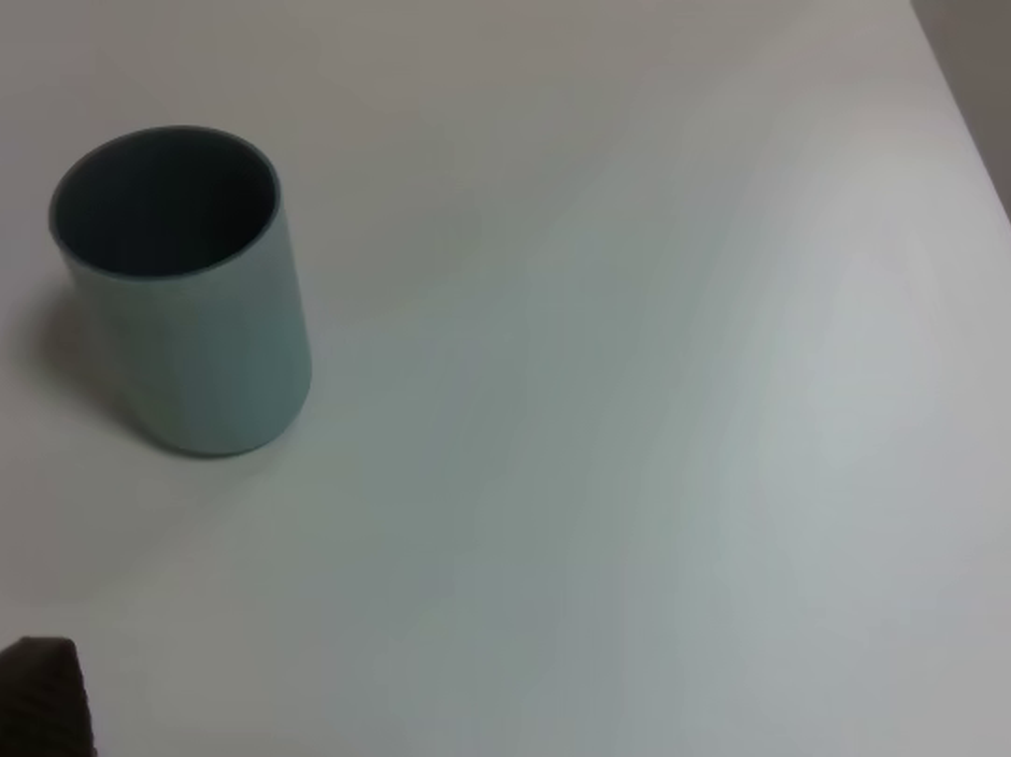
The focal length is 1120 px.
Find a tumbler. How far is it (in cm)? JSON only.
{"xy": [185, 281], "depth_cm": 30.9}
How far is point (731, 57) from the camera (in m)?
0.56
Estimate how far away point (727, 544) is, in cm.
38.0
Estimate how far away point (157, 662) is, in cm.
34.7
